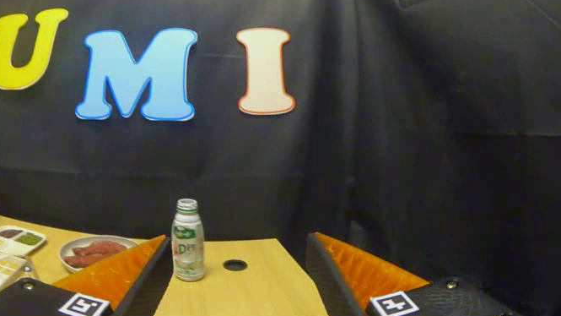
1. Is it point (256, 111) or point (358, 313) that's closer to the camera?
point (358, 313)
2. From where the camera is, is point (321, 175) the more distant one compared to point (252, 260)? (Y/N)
Y
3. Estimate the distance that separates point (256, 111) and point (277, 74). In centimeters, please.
roughly 14.0 cm
